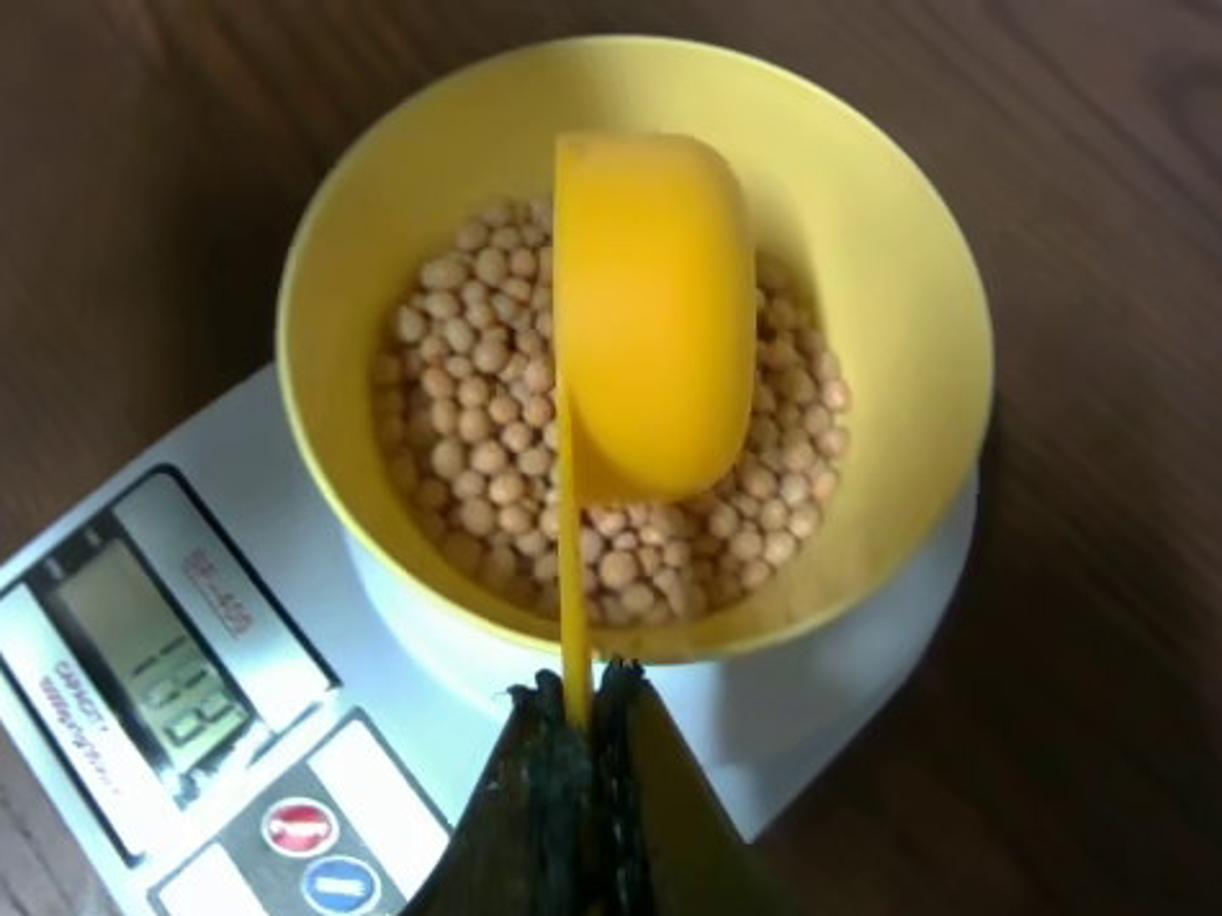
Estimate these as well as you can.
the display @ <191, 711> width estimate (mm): 18
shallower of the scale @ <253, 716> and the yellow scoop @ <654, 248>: yellow scoop
